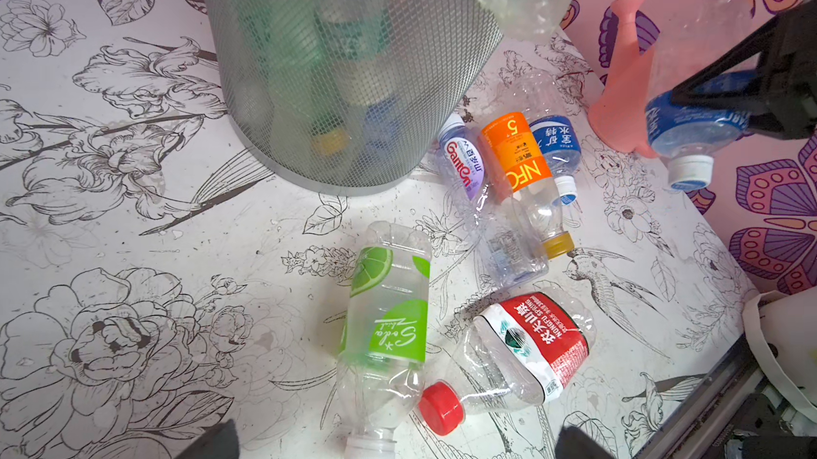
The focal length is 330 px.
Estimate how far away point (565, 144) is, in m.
0.368
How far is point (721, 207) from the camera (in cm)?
53.6
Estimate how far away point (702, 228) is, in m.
0.508
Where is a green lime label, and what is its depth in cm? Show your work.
Pixel: (399, 338)
Opposite edges: (396, 356), (406, 301)
Apparent span = √((406 − 396)² + (356 − 301)²) = 56 px
True span ≈ 3.6 cm
Distance = focal length × true span / apparent span = 330 × 3.6 / 56 = 21.2 cm
